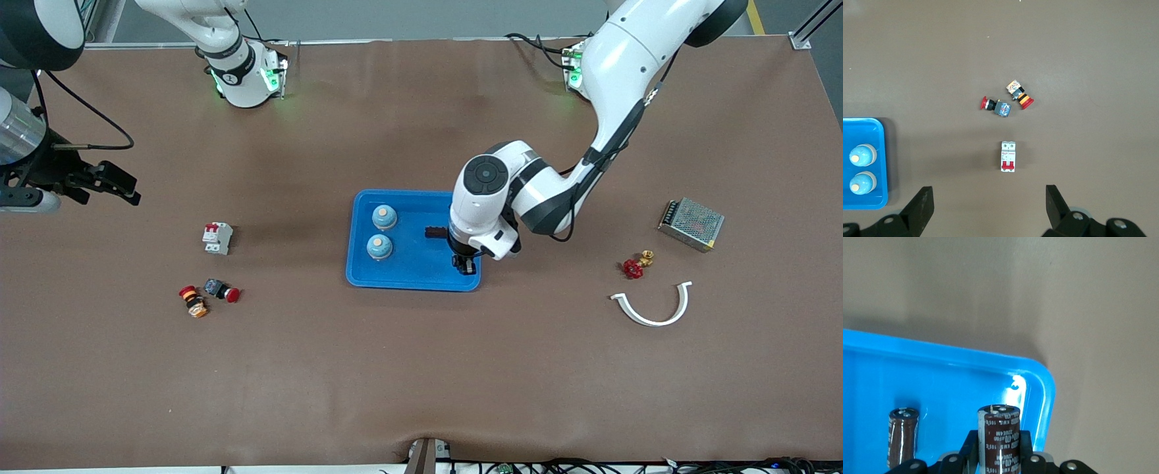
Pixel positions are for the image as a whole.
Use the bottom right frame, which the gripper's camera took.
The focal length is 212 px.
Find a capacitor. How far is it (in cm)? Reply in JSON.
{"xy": [999, 443], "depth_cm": 13.4}
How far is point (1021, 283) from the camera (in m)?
0.225
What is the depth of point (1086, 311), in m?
0.235
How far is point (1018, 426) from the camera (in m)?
0.141
